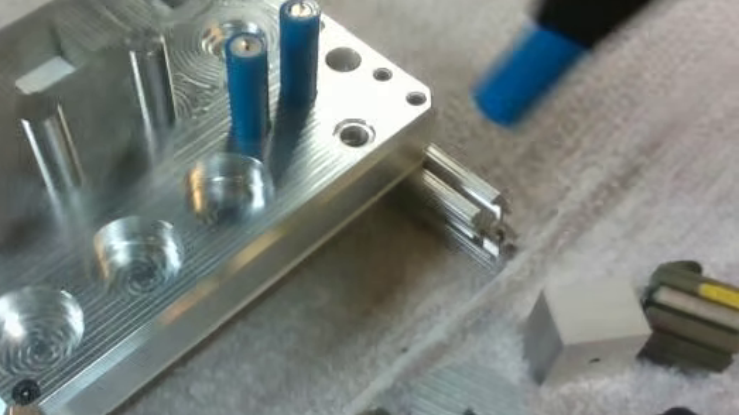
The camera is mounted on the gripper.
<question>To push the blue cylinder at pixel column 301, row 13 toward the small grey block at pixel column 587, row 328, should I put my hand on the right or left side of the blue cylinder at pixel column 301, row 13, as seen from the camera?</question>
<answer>left</answer>
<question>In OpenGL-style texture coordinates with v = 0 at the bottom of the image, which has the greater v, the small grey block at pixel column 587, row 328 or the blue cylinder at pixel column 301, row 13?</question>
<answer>the blue cylinder</answer>
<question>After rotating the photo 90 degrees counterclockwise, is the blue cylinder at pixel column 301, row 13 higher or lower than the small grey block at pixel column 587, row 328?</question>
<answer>lower</answer>
